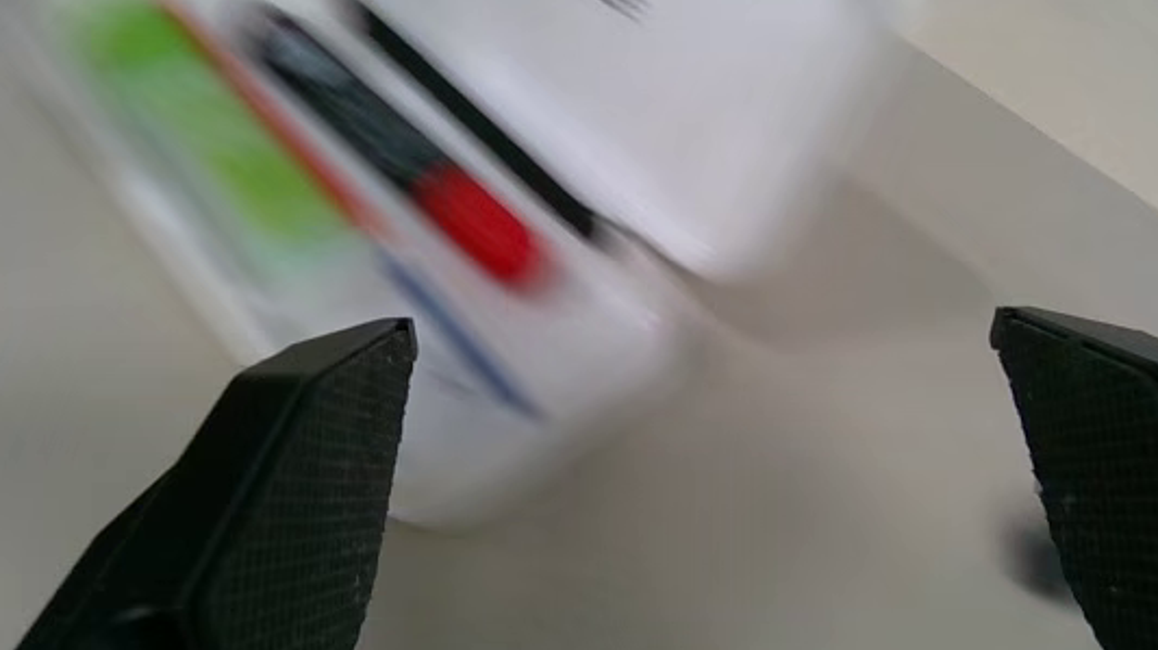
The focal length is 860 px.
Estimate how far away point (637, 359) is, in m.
0.202
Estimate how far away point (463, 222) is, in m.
0.210
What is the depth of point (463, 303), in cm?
20.6
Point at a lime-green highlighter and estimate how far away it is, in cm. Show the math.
Position in the image: (177, 109)
Edges: (164, 170), (245, 101)
Size in pixels = √((245 - 164)² + (170 - 101)²) = 106 px
True size ≈ 2.7 cm
Distance from the camera = focal length × true size / size in pixels = 860 × 2.7 / 106 = 21.9 cm
